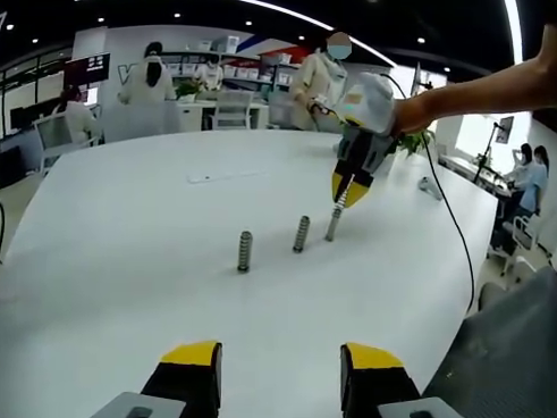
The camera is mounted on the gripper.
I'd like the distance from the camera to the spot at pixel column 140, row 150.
Maybe 0.75 metres.
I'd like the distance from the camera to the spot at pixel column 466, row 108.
Maybe 0.26 metres.
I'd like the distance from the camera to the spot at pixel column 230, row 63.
Maybe 4.83 metres.
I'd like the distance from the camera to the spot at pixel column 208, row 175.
Maybe 0.60 metres.
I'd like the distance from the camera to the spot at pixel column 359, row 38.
Maybe 4.33 metres.
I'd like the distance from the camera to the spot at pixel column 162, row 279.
Maybe 0.27 metres.
